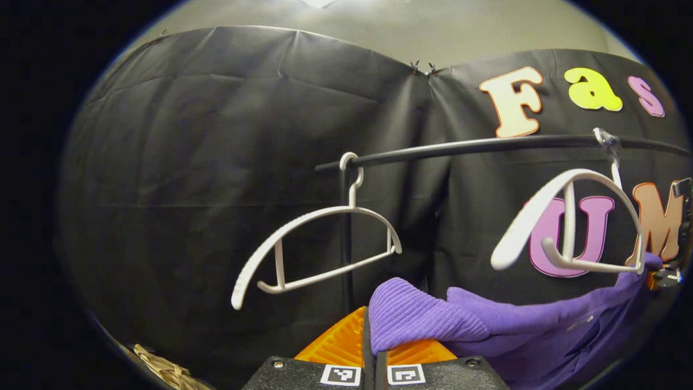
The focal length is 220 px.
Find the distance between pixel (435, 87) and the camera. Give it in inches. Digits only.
34.9

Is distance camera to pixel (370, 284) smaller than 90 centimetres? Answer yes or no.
Yes.

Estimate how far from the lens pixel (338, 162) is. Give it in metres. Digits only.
0.300

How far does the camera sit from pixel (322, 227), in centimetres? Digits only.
49.5

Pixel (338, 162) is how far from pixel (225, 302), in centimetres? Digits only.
40.6

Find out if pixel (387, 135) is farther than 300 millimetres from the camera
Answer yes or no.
Yes.

